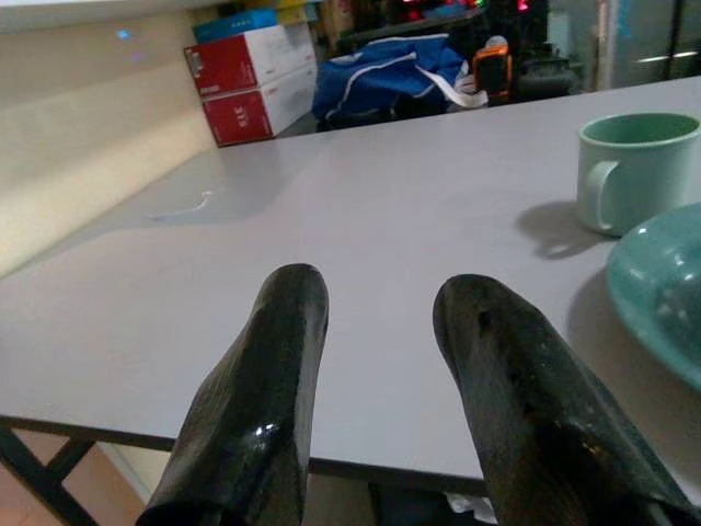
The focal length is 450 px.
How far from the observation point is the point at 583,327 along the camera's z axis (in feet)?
0.879

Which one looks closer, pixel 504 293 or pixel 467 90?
pixel 504 293

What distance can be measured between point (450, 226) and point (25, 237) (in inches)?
22.12

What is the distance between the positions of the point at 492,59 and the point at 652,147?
1.943 ft

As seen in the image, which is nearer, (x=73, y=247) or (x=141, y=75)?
(x=73, y=247)

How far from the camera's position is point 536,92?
2.519 feet

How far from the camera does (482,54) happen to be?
32.02 inches

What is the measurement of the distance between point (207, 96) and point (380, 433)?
85.7 cm

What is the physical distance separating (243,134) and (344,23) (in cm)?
50.8

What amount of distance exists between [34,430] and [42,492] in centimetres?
28.7

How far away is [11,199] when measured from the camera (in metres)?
0.580

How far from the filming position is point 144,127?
789 mm

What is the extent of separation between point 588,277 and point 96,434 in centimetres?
34.9

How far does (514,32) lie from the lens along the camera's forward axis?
1.038m

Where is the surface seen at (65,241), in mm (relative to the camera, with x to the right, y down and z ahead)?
(-407, -25, 628)

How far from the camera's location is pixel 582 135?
33.3cm

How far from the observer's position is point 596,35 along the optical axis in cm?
110.1

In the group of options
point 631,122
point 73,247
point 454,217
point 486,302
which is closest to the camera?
point 486,302

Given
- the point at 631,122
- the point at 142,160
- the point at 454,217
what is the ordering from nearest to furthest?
1. the point at 631,122
2. the point at 454,217
3. the point at 142,160

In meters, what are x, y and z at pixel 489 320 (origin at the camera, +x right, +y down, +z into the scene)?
(0.023, 0.010, 0.075)

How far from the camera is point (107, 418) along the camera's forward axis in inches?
11.65

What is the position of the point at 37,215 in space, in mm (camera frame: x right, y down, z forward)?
(-432, -61, 609)

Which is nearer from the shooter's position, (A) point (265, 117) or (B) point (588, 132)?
(B) point (588, 132)
